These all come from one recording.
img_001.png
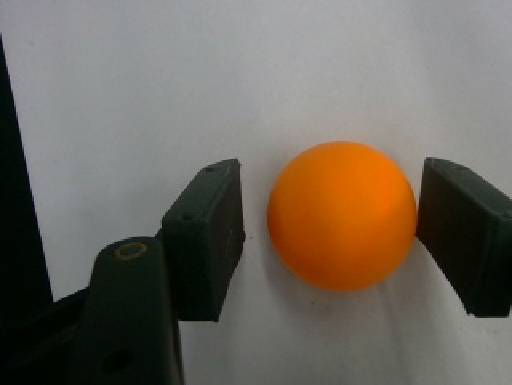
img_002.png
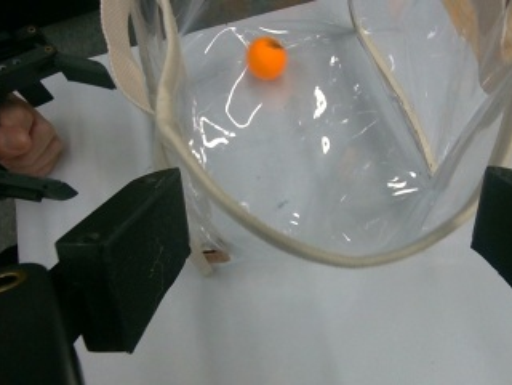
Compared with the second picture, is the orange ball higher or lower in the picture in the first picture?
lower
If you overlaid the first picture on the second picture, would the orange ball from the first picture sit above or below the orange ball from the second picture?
below
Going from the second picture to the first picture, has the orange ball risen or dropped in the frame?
dropped
